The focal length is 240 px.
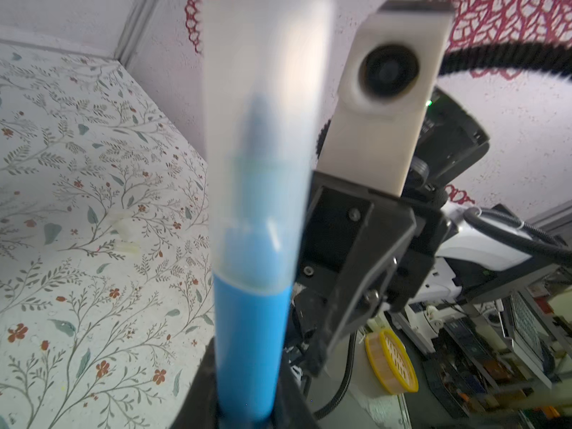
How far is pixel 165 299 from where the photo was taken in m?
0.353

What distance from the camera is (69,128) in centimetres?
37.3

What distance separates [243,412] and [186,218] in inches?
18.21

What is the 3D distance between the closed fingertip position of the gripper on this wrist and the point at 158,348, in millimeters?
295

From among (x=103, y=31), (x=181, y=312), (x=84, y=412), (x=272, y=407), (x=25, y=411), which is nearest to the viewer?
(x=272, y=407)

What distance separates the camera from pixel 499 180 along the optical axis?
0.670 meters

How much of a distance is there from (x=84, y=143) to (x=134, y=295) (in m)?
0.280

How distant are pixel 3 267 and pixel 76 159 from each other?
0.200 m

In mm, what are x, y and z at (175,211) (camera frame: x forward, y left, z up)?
(465, 229, 6)

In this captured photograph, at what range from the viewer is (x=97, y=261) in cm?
30.2

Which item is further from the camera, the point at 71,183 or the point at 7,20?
the point at 7,20

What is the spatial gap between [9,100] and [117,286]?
0.329 meters

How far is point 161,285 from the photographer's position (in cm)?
36.0

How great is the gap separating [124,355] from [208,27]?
14.09 inches

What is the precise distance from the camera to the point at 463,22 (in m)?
0.574

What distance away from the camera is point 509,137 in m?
0.632

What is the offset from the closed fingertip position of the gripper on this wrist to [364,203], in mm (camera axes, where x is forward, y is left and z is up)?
(40, -55, 55)

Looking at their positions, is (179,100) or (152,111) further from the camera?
(179,100)

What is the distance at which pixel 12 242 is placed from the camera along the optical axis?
9.36 inches

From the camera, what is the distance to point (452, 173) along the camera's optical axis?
0.664 feet

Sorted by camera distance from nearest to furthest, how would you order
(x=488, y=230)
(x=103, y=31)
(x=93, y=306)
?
(x=93, y=306)
(x=488, y=230)
(x=103, y=31)

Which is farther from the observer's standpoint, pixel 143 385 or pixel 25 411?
pixel 143 385

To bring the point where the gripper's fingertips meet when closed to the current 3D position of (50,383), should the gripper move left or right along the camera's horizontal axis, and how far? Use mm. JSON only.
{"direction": "left", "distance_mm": 224}

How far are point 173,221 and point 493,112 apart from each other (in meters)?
0.739

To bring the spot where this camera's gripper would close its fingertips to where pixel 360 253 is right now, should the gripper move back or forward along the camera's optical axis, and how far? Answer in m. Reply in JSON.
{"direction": "forward", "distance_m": 0.026}

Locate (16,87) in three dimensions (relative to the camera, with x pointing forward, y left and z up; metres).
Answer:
(0.333, 0.448, 0.201)

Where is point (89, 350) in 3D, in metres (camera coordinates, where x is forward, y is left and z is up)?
(0.248, 0.228, -0.148)
